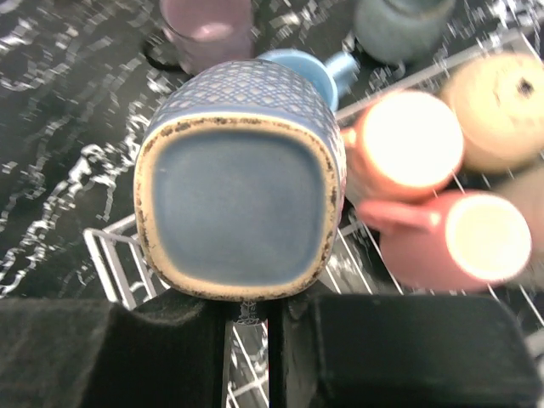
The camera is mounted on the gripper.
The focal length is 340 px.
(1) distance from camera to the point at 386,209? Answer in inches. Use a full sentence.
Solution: The distance between the lens and the point at 386,209 is 10.3 in.
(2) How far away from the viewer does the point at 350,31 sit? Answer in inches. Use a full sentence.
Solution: The depth of the point at 350,31 is 16.3 in.
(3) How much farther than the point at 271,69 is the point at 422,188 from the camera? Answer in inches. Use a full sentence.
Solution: The depth offset of the point at 422,188 relative to the point at 271,69 is 5.7 in.
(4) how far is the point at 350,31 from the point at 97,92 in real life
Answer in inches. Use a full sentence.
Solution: The point at 97,92 and the point at 350,31 sit about 12.6 in from each other.
